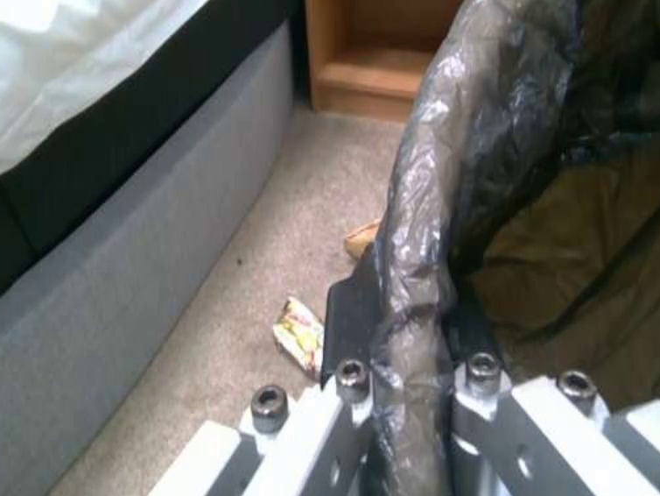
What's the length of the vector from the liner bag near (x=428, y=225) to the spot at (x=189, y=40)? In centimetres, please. 56.6
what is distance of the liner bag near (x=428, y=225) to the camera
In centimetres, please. 11.7
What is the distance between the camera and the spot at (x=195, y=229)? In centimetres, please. 63.3
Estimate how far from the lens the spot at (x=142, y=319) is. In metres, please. 0.558
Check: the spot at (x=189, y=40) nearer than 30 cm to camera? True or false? false
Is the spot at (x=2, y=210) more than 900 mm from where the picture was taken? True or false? false
